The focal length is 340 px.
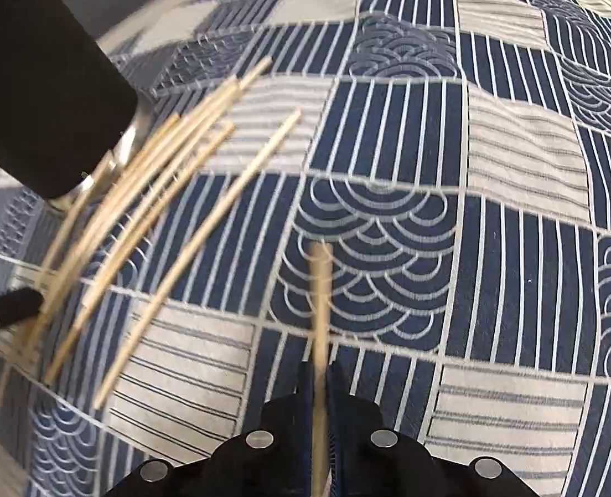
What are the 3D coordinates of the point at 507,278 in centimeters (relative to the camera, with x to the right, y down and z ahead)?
(8.5, 1.1, 12.5)

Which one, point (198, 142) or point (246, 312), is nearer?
point (246, 312)

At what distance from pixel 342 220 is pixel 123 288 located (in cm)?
12.0

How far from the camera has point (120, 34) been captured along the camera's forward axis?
31.0 centimetres

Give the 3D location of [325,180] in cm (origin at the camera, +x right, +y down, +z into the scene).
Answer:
(0.9, -3.2, 16.1)

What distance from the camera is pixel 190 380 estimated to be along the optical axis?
5.43 inches

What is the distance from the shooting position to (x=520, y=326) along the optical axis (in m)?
0.116

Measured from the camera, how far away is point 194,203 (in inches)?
6.84

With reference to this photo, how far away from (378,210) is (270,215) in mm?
50

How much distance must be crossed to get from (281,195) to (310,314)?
6.0 cm

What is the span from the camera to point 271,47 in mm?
216

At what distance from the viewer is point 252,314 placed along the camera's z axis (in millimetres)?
144

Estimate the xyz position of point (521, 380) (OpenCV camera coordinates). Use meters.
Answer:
(0.086, 0.050, 0.108)

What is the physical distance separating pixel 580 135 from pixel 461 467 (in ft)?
0.624

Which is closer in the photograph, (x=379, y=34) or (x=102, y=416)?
(x=102, y=416)

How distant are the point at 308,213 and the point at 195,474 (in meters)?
0.118

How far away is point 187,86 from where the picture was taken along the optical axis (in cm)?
21.9

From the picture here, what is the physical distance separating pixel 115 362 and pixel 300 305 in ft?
0.335

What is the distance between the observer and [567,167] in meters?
0.137

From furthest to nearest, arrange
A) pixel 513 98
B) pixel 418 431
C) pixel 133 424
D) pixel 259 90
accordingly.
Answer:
pixel 259 90, pixel 513 98, pixel 133 424, pixel 418 431

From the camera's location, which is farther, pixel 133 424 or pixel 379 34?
pixel 379 34

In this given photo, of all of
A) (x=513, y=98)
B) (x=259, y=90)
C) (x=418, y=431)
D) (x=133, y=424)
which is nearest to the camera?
(x=418, y=431)

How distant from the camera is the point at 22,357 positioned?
0.550 ft
